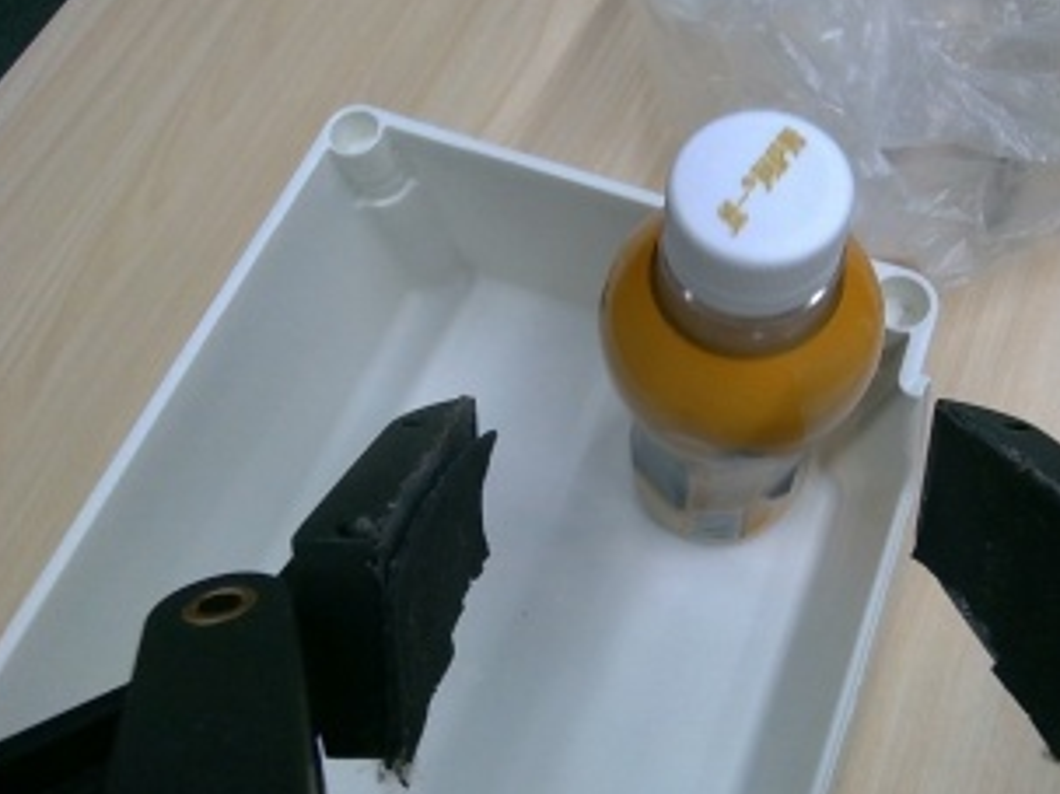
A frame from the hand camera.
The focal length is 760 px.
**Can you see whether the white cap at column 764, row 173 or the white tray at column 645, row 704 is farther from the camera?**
white tray

